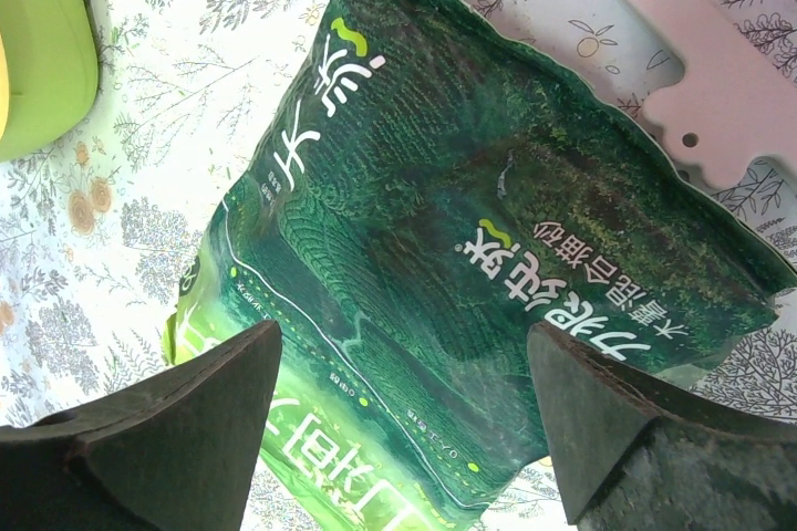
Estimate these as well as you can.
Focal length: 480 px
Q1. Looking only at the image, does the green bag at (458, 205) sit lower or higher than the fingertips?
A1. higher

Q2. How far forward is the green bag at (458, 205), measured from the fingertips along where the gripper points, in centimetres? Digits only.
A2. 4.8

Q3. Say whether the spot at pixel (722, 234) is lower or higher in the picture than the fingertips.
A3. higher

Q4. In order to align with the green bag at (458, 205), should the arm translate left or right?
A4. right

